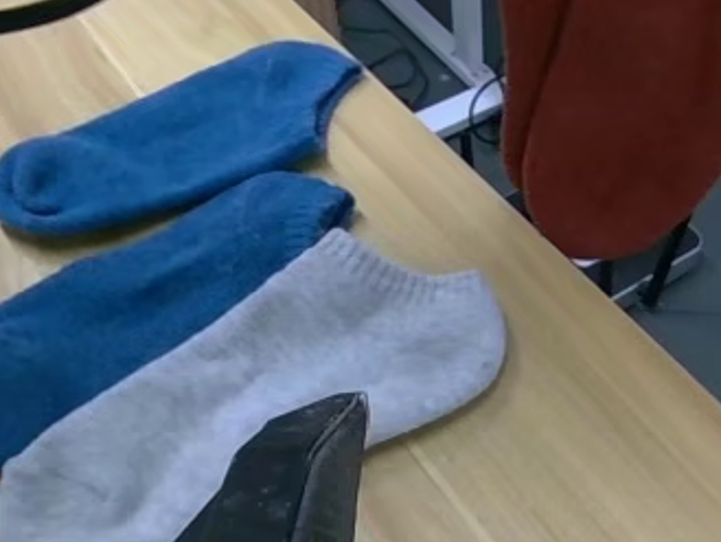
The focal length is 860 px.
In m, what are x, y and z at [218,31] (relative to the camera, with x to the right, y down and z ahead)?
(-0.081, -0.138, 0.518)

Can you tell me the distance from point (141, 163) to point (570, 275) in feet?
0.699

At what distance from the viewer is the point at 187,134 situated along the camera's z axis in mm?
445

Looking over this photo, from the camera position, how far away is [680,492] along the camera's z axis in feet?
0.994

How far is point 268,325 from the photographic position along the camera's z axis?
351 millimetres

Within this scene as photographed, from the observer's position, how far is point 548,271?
0.375 metres

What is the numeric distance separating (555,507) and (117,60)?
0.359m

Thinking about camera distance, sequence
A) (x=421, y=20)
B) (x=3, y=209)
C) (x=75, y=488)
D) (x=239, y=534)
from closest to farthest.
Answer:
(x=239, y=534)
(x=75, y=488)
(x=3, y=209)
(x=421, y=20)

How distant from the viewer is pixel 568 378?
34.1 centimetres

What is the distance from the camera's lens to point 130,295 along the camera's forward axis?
376 mm

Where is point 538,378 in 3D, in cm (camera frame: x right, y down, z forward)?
(7.3, 4.4, 34.3)

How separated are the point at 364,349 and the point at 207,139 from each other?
154 millimetres

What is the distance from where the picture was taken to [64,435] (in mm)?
318

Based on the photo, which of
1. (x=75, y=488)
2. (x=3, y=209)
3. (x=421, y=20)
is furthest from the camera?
(x=421, y=20)

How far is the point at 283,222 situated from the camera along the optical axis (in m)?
0.386

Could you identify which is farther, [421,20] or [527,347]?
[421,20]

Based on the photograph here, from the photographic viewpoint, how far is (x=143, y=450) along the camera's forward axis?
32.4 cm

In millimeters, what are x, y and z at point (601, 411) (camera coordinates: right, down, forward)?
(96, 56, 329)

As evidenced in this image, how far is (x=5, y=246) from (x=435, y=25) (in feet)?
3.448

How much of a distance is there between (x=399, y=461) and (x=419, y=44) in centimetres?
114.1

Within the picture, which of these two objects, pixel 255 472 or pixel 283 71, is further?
pixel 283 71

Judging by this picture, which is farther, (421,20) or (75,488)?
(421,20)

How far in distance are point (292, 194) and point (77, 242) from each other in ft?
0.347
